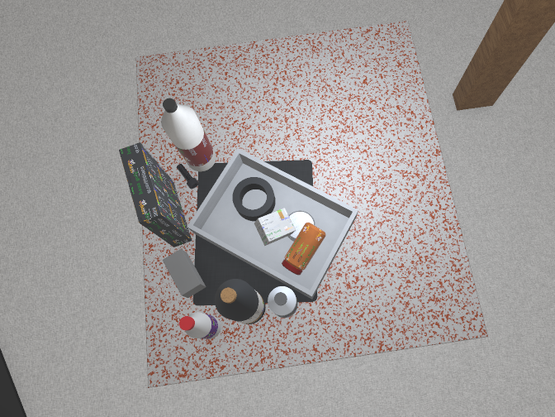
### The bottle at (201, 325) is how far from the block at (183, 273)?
0.19 metres

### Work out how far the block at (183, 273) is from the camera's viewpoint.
1.19 metres

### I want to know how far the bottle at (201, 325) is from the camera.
1.04 metres

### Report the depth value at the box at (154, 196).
1.04 metres

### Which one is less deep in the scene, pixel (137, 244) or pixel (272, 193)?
pixel (272, 193)

